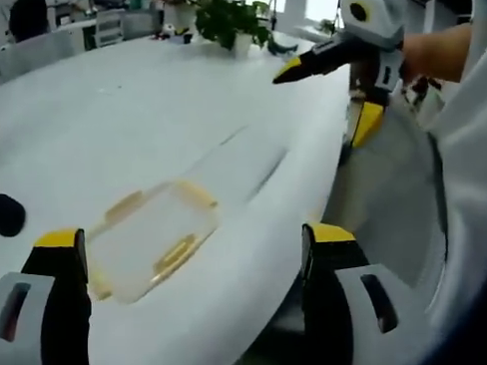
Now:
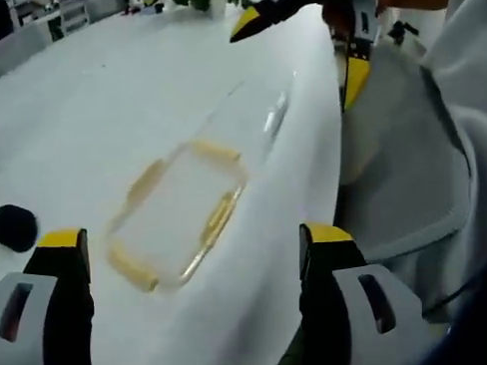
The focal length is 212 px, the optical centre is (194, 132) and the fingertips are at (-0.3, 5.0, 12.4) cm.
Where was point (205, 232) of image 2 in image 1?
[158, 264]
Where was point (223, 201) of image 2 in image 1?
[182, 243]
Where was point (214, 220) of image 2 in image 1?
[170, 256]
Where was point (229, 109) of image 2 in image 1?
[221, 155]
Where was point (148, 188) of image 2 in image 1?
[124, 214]
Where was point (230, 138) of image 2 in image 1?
[213, 184]
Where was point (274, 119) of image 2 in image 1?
[263, 173]
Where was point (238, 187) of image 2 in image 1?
[204, 232]
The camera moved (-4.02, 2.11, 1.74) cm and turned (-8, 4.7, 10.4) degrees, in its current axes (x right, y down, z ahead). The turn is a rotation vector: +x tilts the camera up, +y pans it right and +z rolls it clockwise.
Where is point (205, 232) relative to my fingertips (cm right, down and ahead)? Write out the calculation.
In image 1: (158, 264)
Lens distortion: noticeable, but triangulation still works here
Corrected for the turn = (158, 264) rotated by (8, -4.7, -10.4) degrees = (164, 233)
Shift in x = 164 - 205 = -41 px
Pixels from centre = 164 - 194 = -30 px
Depth = (focal length · move right - pixels from centre · move ahead) / shift = (212 · (-4.02) - (-30) · 1.74) / (-41) = (-852.24 - (-52.2)) / (-41) = -800.04 / (-41) = 19.5 cm
Right of the camera ≈ 1.1 cm
Down from the camera ≈ 10.1 cm
From the fingertips = (right, down, depth) - fingertips = (1.1, 10.1, 19.5) - (-0.3, 5.0, 12.4) = (1.4, 5.1, 7.1) cm
Between the fingers? no
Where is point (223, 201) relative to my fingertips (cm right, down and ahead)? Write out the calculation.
In image 1: (182, 243)
Lens distortion: noticeable, but triangulation still works here
Corrected for the turn = (182, 243) rotated by (8, -4.7, -10.4) degrees = (182, 210)
Shift in x = 182 - 223 = -41 px
Pixels from centre = 182 - 194 = -12 px
Depth = (focal length · move right - pixels from centre · move ahead) / shift = (212 · (-4.02) - (-12) · 1.74) / (-41) = (-852.24 - (-20.88)) / (-41) = -831.36 / (-41) = 20.3 cm
Right of the camera ≈ 2.9 cm
Down from the camera ≈ 7.0 cm
From the fingertips = (right, down, depth) - fingertips = (2.9, 7.0, 20.3) - (-0.3, 5.0, 12.4) = (3.2, 2.0, 7.9) cm
Between the fingers? no
